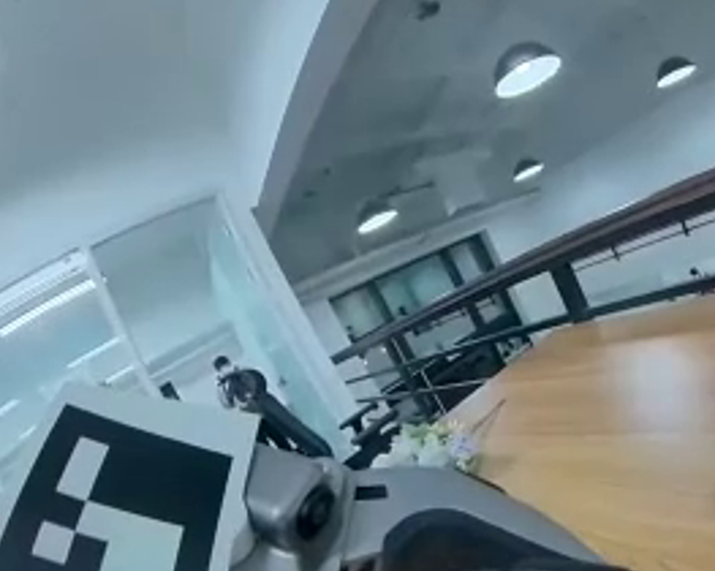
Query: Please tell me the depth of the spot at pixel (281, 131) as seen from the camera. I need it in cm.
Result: ~218.3 centimetres
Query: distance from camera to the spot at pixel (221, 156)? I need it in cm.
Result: ~294.1 centimetres
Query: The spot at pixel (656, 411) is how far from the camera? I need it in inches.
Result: ~14.5 inches
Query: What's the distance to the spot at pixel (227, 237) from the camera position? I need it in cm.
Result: ~300.7 centimetres
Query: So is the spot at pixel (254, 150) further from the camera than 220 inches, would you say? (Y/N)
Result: N
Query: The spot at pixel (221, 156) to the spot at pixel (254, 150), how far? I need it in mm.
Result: ~501 millimetres
